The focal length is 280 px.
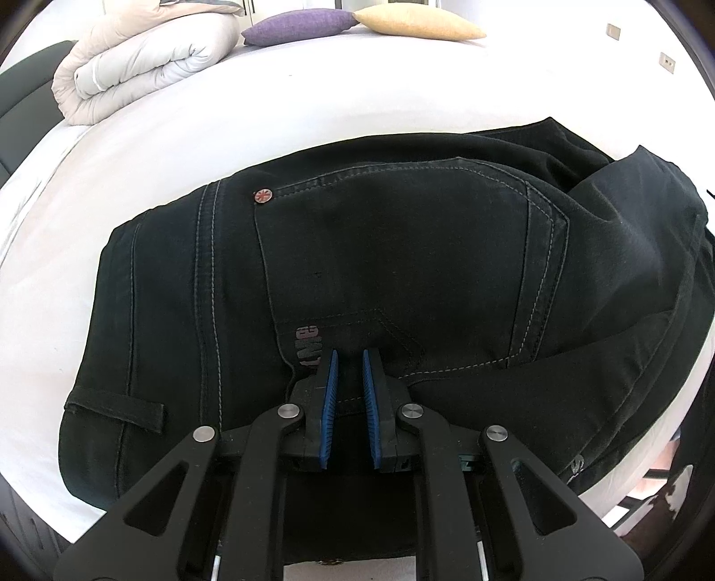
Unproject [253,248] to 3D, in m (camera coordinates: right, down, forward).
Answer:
(-0.056, -0.023, 0.139)

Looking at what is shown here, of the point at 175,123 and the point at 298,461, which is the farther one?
the point at 175,123

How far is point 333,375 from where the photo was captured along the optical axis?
10.7 cm

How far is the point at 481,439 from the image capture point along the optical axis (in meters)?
0.068

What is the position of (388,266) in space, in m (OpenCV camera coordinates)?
(0.015, -0.012, 0.130)

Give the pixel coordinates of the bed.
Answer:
(223,125)

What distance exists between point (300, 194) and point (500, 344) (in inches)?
5.21

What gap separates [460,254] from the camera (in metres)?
0.127

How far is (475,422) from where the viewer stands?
10.7 centimetres

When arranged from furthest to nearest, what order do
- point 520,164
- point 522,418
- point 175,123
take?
point 175,123 → point 520,164 → point 522,418

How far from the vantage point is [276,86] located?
32.5cm

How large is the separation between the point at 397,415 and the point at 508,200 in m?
0.128

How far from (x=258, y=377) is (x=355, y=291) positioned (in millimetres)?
64

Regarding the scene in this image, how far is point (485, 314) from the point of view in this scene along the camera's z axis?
0.409 feet

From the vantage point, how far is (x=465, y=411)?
110 millimetres

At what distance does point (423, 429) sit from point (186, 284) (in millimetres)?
138

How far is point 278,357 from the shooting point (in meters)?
0.130

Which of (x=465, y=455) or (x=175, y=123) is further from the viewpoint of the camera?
(x=175, y=123)
